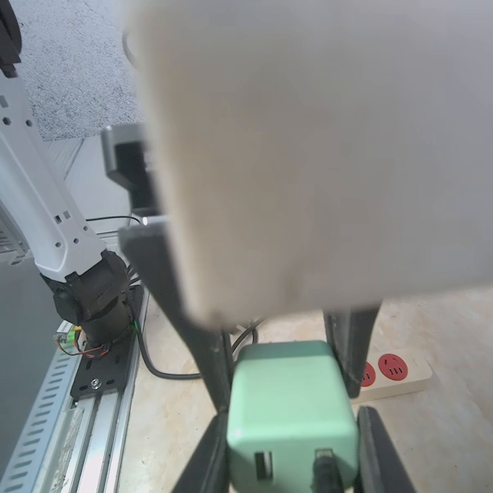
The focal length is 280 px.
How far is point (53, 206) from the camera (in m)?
0.301
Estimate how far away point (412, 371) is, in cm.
35.9
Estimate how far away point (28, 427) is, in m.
0.345
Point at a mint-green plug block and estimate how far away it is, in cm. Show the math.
Pixel: (289, 411)
Edge pixels: (228, 421), (353, 414)
Apparent span = √((353 − 228)² + (421 − 414)²) = 125 px
True span ≈ 3.8 cm
Distance = focal length × true span / apparent span = 280 × 3.8 / 125 = 8.5 cm
